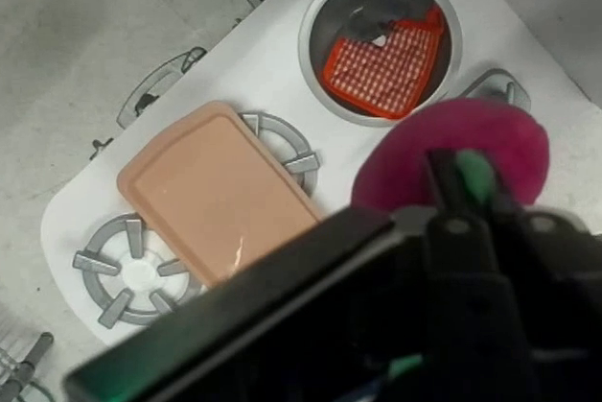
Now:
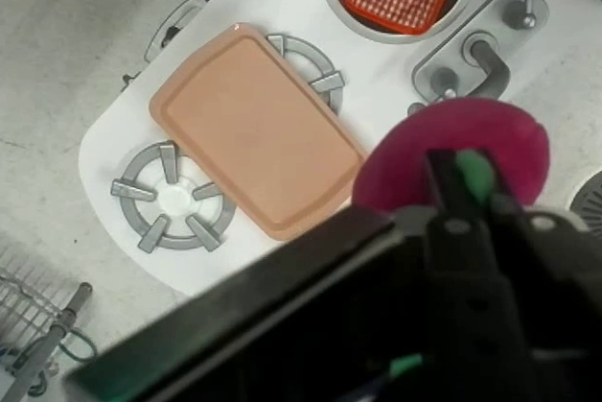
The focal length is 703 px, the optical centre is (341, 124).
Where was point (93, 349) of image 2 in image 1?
[50, 401]
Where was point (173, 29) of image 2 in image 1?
[147, 96]
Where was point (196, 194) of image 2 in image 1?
[162, 270]
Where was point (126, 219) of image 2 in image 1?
[87, 291]
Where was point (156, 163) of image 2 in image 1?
[121, 236]
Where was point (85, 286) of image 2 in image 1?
[46, 336]
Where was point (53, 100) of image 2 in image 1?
[23, 145]
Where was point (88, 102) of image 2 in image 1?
[60, 149]
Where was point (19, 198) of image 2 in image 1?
out of view
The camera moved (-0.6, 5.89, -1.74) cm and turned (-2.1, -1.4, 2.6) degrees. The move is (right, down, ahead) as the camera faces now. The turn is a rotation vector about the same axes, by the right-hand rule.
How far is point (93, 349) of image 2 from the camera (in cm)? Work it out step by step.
Same point in image 1: (50, 401)
Lens distortion: small
With the camera's turn undone = (50, 401) rotated by (2.1, 1.4, -2.6) degrees = (86, 381)
Shift in y = 381 - 349 = 32 px
Pixels from centre = 381 - 124 = 257 px
Depth = (focal length * move down - pixels from centre * move ahead) / shift = (703 * 5.89 - 257 * (-1.74)) / 32 = (4140.67 - (-447.18)) / 32 = 4587.85 / 32 = 143.4 cm
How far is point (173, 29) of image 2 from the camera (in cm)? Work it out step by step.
Same point in image 1: (147, 96)
Lens distortion: small
With the camera's turn undone = (147, 96) rotated by (2.1, 1.4, -2.6) degrees = (163, 79)
Shift in y = 79 - 29 = 50 px
Pixels from centre = 79 - 124 = -45 px
Depth = (focal length * move down - pixels from centre * move ahead) / shift = (703 * 5.89 - (-45) * (-1.74)) / 50 = (4140.67 - 78.3) / 50 = 4062.37 / 50 = 81.2 cm
